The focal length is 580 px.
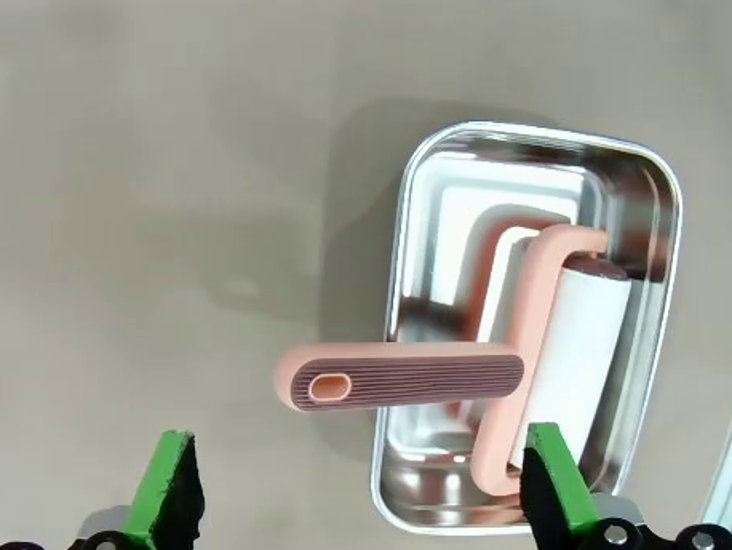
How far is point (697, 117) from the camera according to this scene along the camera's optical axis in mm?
277

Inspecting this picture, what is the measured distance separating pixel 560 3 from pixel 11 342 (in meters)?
0.337

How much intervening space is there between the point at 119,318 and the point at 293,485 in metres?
0.129

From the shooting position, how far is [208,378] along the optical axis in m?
0.285

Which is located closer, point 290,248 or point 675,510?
point 290,248

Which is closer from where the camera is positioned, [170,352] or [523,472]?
[523,472]

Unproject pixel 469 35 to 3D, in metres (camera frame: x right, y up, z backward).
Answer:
(0.050, 0.115, -0.261)

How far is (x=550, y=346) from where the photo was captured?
252 millimetres

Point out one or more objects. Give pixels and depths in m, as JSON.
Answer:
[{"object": "handle", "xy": [403, 376], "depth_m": 0.211}]

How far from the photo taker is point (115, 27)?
0.806 feet

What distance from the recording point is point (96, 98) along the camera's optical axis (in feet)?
0.827

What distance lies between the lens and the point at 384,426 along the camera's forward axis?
23.9cm

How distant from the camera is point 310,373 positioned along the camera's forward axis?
0.193 m

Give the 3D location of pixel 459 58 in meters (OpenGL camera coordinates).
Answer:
(0.045, 0.103, -0.263)

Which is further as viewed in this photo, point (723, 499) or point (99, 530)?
point (723, 499)

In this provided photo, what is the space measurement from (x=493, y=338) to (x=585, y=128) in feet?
0.382

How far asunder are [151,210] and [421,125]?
0.135 m

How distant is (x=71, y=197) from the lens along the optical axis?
26.1 cm
